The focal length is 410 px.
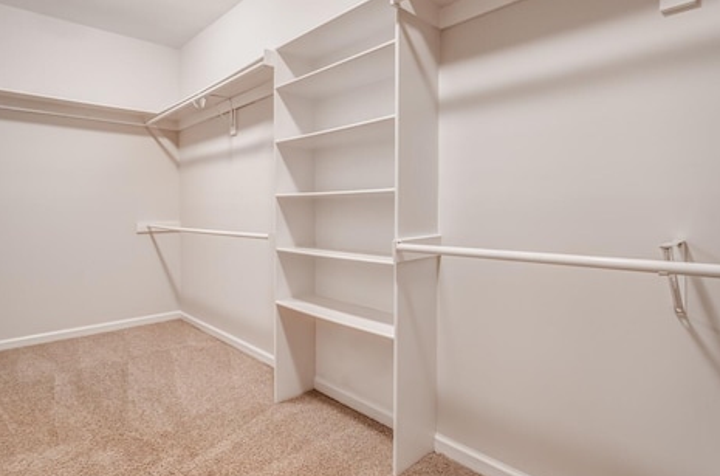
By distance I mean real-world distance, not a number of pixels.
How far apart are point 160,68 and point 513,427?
13.3 feet

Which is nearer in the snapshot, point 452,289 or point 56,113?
point 452,289

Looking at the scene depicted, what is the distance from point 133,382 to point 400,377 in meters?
1.88

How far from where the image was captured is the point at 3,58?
10.1 feet

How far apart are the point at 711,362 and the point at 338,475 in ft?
4.50

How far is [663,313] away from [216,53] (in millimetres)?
3465

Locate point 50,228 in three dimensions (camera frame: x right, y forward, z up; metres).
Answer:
(-2.56, 3.40, 0.08)

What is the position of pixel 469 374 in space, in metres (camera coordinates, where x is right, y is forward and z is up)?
(0.47, 1.81, -0.57)

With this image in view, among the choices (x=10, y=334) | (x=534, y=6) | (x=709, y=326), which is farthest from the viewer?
(x=10, y=334)

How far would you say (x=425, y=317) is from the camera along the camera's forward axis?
183 cm

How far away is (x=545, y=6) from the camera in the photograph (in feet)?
4.89

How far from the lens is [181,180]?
13.2ft

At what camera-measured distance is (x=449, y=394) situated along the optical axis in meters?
1.88

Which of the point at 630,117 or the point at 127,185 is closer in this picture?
the point at 630,117

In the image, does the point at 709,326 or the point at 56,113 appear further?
the point at 56,113

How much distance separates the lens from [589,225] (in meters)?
1.44

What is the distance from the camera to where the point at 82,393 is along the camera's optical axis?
8.26 ft

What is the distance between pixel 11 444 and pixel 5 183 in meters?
2.16

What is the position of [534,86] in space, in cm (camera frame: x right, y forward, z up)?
(66, 154, 58)

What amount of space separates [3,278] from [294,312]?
2512 mm

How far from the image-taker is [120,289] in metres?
3.77

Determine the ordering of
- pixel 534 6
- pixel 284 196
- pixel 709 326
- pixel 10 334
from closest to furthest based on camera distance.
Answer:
pixel 709 326, pixel 534 6, pixel 284 196, pixel 10 334

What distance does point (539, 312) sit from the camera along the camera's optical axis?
5.18 feet
